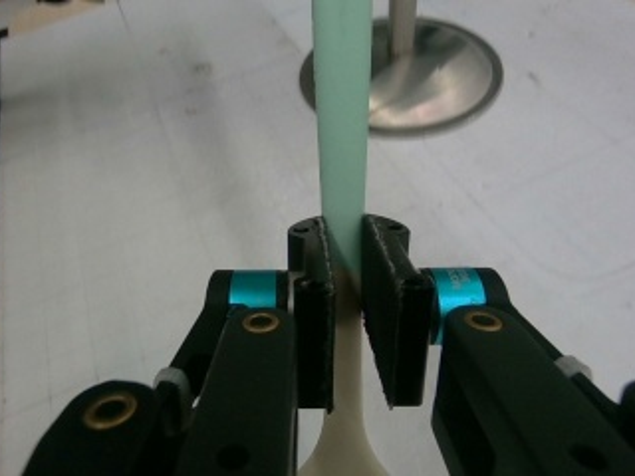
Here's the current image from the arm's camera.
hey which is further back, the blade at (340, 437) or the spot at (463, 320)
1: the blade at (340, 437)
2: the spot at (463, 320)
1
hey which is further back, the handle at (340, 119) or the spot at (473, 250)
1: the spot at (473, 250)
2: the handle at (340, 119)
1
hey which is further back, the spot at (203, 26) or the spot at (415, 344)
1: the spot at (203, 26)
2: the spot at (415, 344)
1
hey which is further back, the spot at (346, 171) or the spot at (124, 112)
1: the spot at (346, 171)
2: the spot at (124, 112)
2
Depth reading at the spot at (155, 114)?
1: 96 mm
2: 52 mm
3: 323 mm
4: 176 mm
3
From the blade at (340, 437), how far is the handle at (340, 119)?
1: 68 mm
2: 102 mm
1
